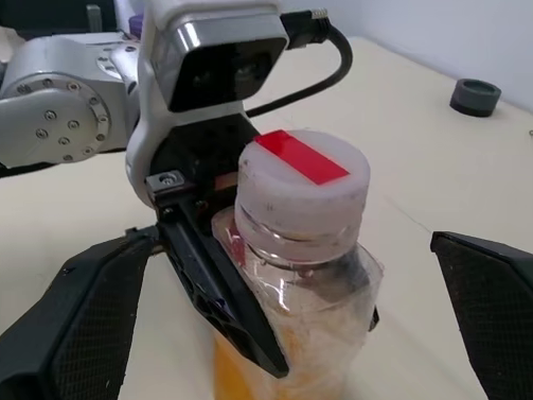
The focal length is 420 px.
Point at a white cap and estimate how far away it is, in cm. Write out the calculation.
Location: (296, 219)
Endpoints: (238, 189), (364, 201)
Apparent size = √((364 - 238)² + (201 - 189)²) = 127 px
Real size ≈ 3.7 cm
Distance from the camera = focal length · real size / apparent size = 420 · 3.7 / 127 = 12.2 cm
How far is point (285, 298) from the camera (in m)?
0.129
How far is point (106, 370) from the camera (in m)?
0.074
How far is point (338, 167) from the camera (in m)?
0.123
